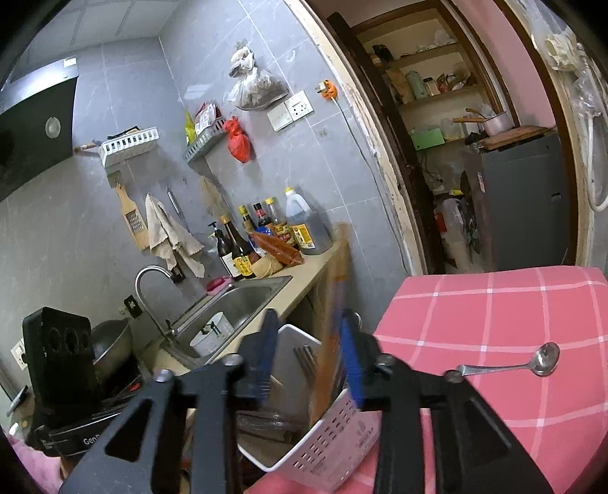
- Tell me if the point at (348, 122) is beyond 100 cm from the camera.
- no
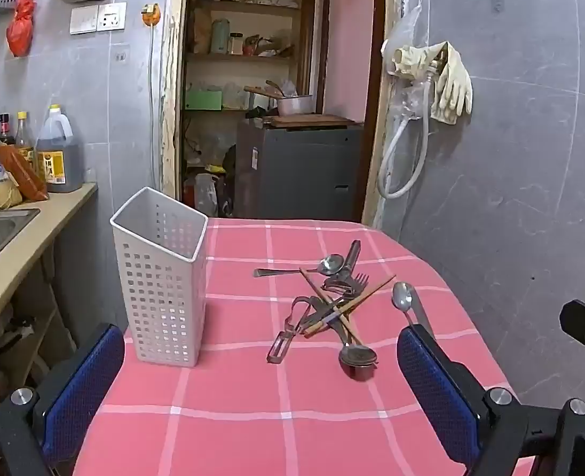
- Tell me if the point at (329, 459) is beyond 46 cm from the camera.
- no
